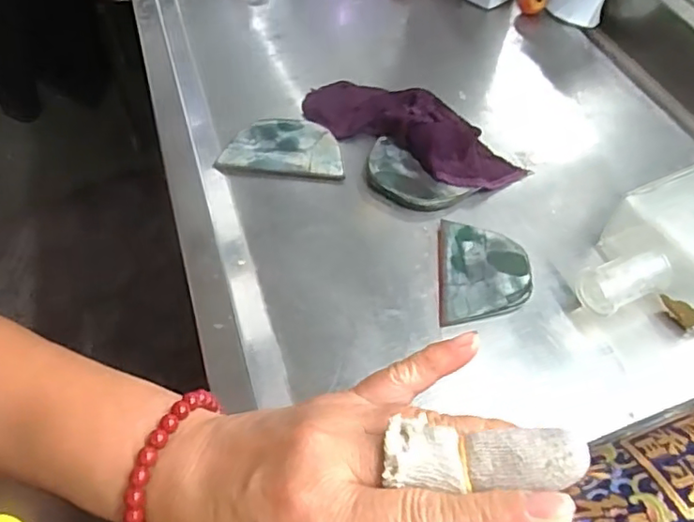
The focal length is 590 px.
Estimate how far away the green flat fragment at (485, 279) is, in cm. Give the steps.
Endpoints: (443, 219), (443, 327)
True span ≈ 7.2 cm
Span in the image = 327 - 219 = 108 px
Depth = focal length * true span / span in the image = 590 * 7.2 / 108 = 39.3 cm
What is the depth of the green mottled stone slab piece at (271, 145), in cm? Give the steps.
Endpoints: (215, 160), (344, 171)
True span ≈ 10.2 cm
Span in the image = sqrt((344 - 215)^2 + (171 - 160)^2) = 129 px
Depth = focal length * true span / span in the image = 590 * 10.2 / 129 = 46.7 cm
